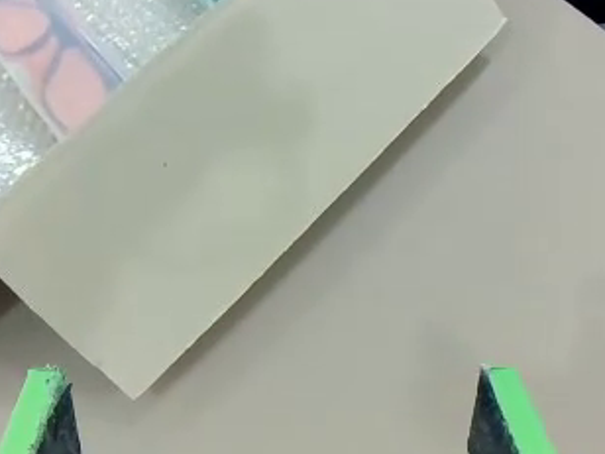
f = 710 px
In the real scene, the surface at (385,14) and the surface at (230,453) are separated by 27 cm, point to point.
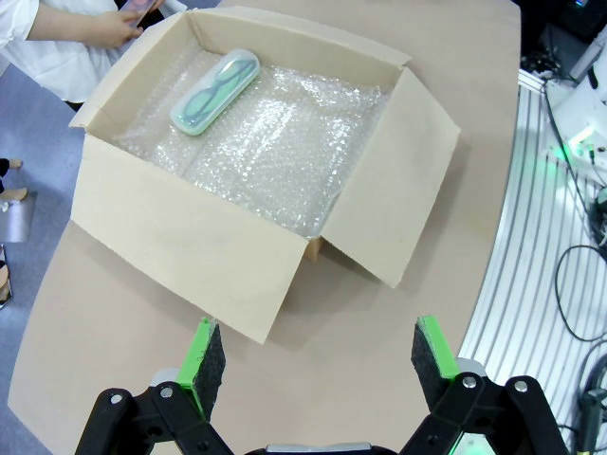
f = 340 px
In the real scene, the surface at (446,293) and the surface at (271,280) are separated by 22 cm, point to point.
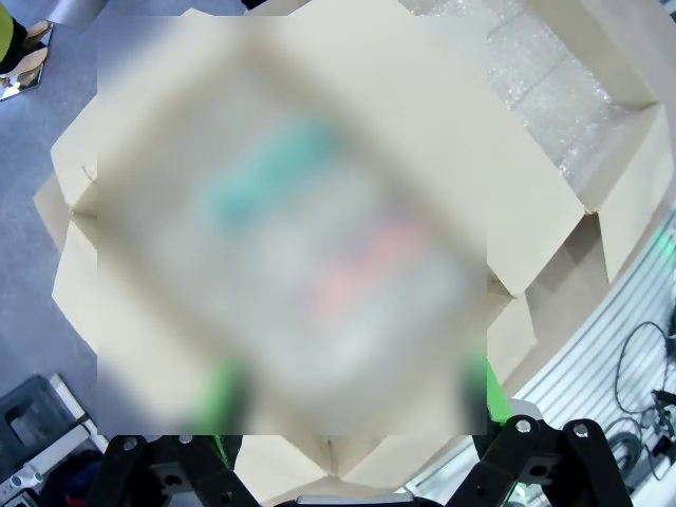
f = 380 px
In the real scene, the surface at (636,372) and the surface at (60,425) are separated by 190 cm, point to point.
